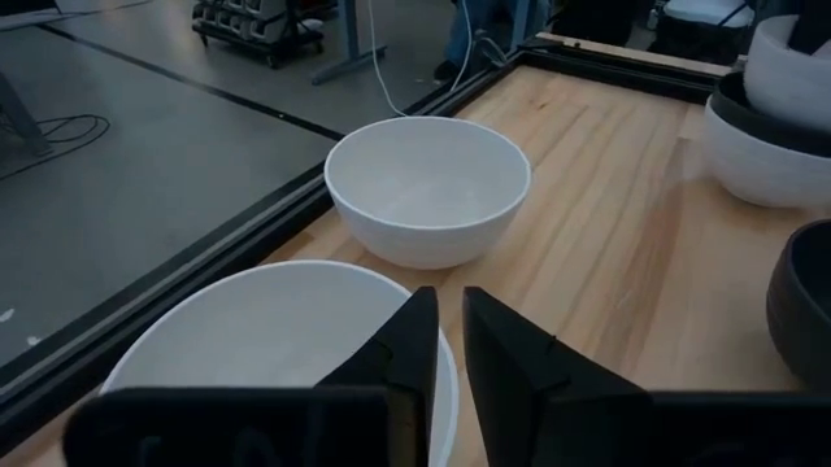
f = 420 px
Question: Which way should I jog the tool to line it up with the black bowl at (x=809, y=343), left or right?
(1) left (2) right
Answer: 2

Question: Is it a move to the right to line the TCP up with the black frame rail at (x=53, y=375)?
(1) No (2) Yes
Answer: 1

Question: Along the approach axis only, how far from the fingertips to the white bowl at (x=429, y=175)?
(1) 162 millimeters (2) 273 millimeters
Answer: 2

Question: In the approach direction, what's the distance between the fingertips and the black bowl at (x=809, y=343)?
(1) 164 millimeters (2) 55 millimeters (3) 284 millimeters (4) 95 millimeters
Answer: 4

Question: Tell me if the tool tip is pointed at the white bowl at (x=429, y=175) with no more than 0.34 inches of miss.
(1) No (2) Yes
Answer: 1

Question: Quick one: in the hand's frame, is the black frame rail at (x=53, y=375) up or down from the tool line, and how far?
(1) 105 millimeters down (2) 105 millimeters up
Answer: 1

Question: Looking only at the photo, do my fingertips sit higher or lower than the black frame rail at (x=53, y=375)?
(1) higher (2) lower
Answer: 1

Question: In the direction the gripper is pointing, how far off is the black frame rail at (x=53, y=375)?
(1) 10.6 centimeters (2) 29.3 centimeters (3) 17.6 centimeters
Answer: 1

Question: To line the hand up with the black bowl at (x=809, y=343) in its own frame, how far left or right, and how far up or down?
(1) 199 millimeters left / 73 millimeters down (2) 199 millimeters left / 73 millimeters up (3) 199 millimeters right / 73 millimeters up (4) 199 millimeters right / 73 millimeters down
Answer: 4

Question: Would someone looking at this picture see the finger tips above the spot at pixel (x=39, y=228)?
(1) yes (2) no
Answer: 2

